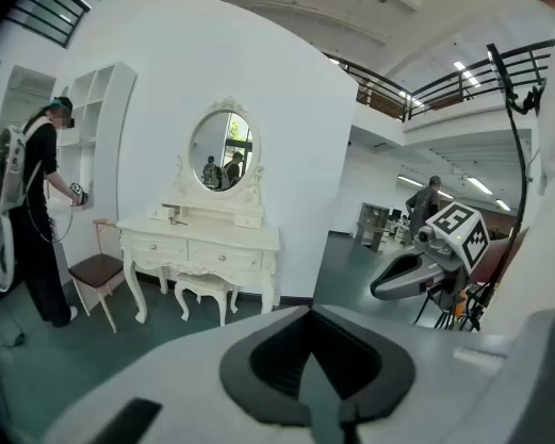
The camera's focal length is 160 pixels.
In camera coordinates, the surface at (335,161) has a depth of 1.2 m.
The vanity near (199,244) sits 0.9 m from the camera.
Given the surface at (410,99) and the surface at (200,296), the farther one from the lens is the surface at (410,99).
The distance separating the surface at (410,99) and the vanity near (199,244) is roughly 4.0 m.
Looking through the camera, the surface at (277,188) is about 1.2 m away.
